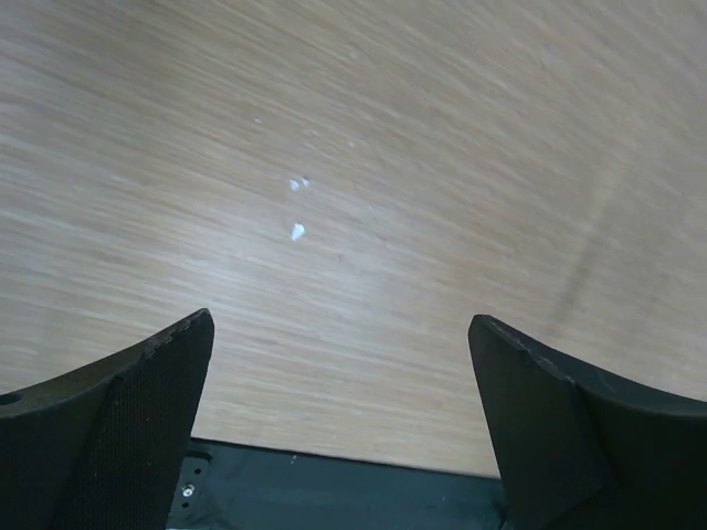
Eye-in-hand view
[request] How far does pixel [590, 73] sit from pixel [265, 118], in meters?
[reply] 0.328 m
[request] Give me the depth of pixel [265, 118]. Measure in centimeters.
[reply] 35.2 cm
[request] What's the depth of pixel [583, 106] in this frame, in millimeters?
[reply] 440 mm
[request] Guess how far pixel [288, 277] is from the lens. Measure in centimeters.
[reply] 39.8 cm
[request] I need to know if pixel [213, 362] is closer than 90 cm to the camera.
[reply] yes
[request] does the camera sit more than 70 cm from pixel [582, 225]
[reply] no
